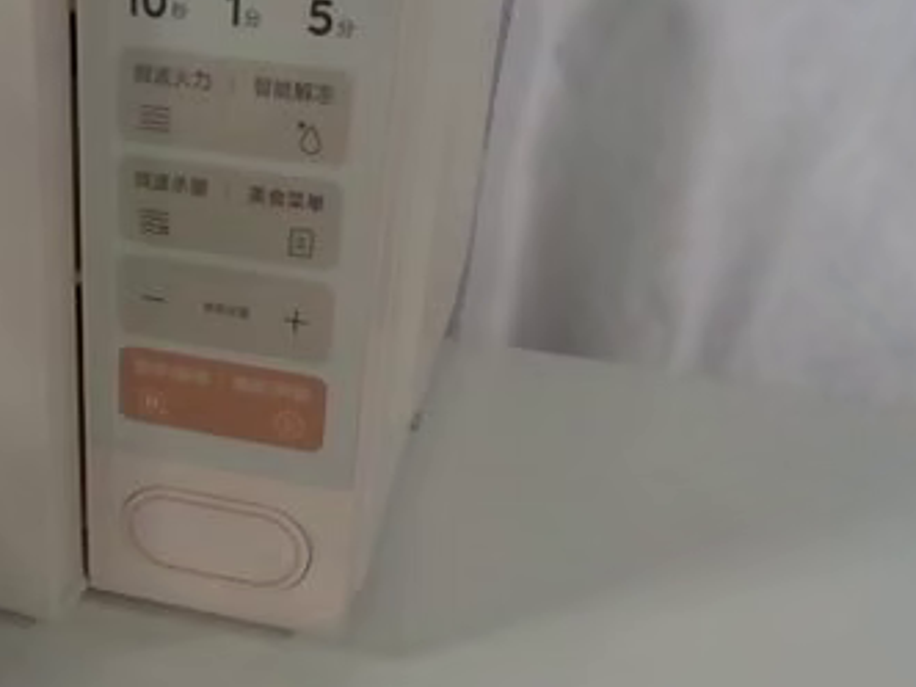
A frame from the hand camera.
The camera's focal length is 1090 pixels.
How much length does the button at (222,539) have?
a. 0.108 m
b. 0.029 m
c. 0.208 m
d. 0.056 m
d.
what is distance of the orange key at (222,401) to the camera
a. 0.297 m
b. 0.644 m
a.
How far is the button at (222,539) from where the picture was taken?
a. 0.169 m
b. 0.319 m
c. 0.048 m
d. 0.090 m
b.
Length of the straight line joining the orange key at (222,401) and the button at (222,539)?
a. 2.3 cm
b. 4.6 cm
b.
